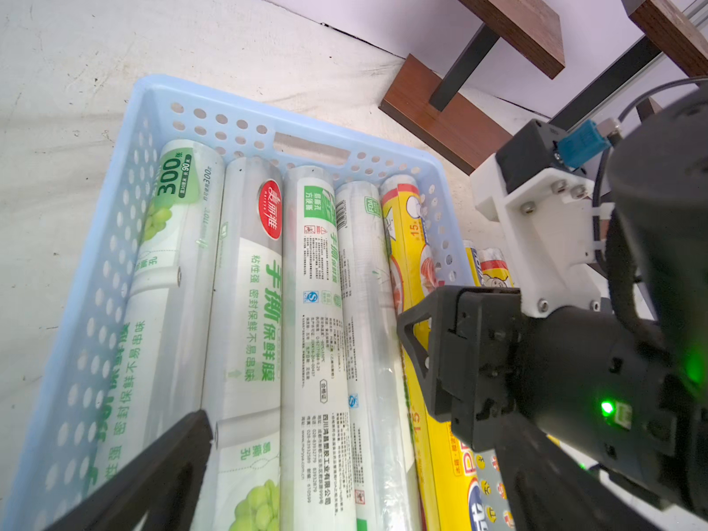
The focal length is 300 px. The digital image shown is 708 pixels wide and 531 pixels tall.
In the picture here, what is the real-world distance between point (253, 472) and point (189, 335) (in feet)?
0.276

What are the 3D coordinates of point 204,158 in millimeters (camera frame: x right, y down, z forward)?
(-117, -79, 234)

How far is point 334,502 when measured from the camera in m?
0.178

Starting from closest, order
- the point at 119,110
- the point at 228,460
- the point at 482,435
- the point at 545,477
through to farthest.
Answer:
the point at 545,477
the point at 482,435
the point at 228,460
the point at 119,110

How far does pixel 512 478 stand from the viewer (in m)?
0.094

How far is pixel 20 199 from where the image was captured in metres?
0.218

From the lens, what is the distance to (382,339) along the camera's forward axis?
23.7 cm

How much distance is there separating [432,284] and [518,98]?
0.569 meters

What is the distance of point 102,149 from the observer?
255 millimetres

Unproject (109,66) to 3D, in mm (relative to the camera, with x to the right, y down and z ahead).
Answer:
(-236, -180, 288)

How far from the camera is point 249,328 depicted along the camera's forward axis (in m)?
0.197

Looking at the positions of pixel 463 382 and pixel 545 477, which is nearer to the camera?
pixel 545 477

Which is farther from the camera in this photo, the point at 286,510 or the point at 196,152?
the point at 196,152

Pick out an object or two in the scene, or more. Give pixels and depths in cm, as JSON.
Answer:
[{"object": "light-blue basket", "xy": [261, 116], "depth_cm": 23.2}]

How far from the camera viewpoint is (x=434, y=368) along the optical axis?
0.552ft

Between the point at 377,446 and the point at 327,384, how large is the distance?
0.055 metres

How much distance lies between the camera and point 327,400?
19.8 cm

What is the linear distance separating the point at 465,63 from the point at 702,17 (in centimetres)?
48.2
